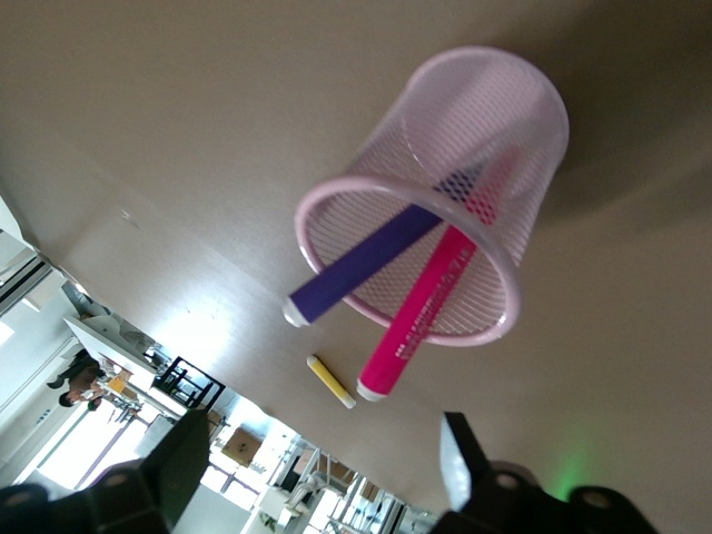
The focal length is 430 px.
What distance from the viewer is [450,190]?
5.80 inches

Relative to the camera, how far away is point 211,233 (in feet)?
1.49

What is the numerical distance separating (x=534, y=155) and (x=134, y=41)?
0.878 ft

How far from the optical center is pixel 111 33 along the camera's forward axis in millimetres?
286

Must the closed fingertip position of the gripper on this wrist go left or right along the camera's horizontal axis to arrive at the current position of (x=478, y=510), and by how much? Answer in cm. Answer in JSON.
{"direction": "right", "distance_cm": 3.8}

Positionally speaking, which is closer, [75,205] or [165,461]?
[165,461]

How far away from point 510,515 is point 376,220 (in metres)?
0.12

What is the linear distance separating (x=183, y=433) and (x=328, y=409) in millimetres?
720

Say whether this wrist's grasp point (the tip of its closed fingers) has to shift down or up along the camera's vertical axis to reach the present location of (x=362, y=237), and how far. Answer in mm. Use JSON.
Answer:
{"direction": "up", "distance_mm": 73}

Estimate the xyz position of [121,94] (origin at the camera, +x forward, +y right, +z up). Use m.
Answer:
(0.336, -0.186, 0.138)

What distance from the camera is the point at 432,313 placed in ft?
0.55

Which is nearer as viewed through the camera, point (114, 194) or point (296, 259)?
point (296, 259)

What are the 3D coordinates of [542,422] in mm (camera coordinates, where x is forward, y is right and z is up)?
(424, 182, -152)

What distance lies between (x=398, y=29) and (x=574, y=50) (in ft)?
0.24

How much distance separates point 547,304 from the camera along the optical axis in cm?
28.4

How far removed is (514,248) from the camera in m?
0.14

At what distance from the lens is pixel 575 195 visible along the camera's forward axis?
0.693 ft

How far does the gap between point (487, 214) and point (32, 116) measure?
1.666 ft

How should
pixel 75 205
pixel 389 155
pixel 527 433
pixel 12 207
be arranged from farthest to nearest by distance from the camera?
1. pixel 12 207
2. pixel 75 205
3. pixel 527 433
4. pixel 389 155

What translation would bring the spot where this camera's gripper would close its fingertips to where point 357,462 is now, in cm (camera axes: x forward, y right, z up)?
(95.3, 0.8, -44.4)

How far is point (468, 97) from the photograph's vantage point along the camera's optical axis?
6.78 inches

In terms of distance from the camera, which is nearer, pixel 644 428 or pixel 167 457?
pixel 167 457

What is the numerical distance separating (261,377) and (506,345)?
25.42 inches

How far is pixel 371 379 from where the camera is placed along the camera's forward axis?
6.69 inches

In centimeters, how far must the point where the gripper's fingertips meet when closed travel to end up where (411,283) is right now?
7.1

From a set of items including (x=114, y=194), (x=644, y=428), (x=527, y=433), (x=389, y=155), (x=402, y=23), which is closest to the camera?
(x=389, y=155)

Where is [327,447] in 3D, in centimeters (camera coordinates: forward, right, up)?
(117.7, -8.6, -49.1)
